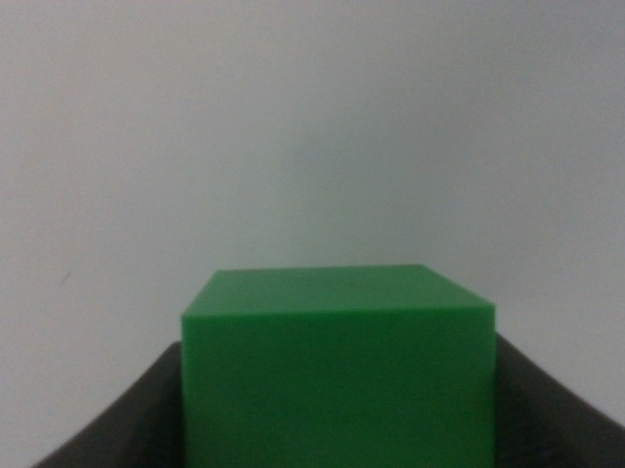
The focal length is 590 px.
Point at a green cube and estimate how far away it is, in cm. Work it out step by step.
Position in the image: (340, 355)
Edge pixels: (182, 366), (494, 366)
Span in the image = 494 − 182 = 312 px
True span ≈ 5.2 cm
Depth = focal length × true span / span in the image = 590 × 5.2 / 312 = 9.8 cm
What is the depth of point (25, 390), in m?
0.173
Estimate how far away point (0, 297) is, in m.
0.169
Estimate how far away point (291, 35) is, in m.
0.168
